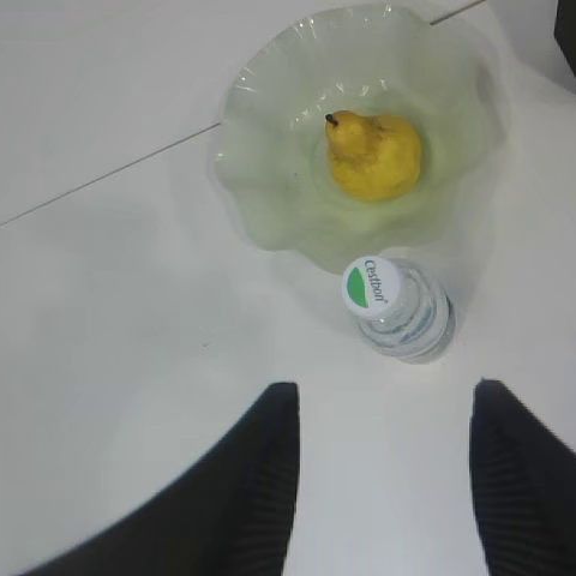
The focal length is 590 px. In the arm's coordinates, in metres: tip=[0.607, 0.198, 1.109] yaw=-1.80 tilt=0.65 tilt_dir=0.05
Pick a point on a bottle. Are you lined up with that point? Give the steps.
Bottle: at (402, 309)
Where the gripper would land, going straight down: (470, 423)
Gap right in the picture: about -0.023 m
Gap up in the picture: about 0.055 m
Picture right, in the arm's axes = (cos(yaw), sin(yaw)) = (cos(-1.80), sin(-1.80)) = (-0.227, -0.974)
Picture up, in the arm's axes = (-sin(yaw), cos(yaw)) = (0.974, -0.227)
Move = gap right * picture right + gap up * picture up = -0.023 * (-0.227, -0.974) + 0.055 * (0.974, -0.227) = (0.059, 0.010) m
Goal = tip + move = (0.607, 0.198) + (0.059, 0.010) = (0.666, 0.208) m
Distance to move = sqrt(0.059^2 + 0.010^2) = 0.060 m
Lined up (within 0.02 m)? 0.060 >= 0.02, so no
